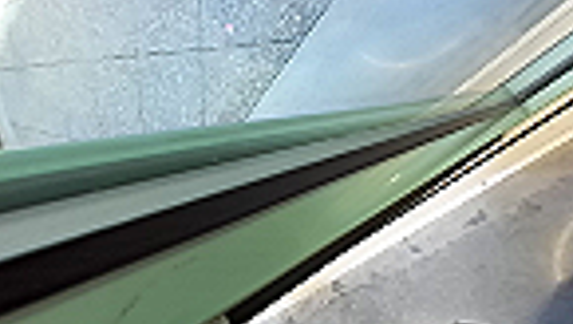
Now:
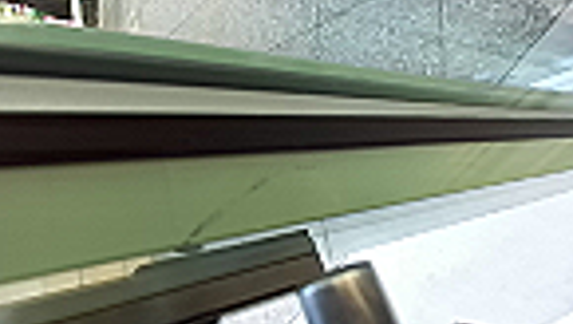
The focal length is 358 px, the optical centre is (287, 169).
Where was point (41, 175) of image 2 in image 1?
out of view
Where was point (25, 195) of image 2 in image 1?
out of view
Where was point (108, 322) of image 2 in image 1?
out of view
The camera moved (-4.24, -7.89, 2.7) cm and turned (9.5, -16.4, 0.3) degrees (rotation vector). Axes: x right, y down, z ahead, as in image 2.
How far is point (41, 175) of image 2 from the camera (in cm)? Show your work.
In image 1: out of view, so can't triangulate
Depth ≈ 13.0 cm
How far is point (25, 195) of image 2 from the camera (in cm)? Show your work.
In image 1: out of view, so can't triangulate
Depth ≈ 12.7 cm
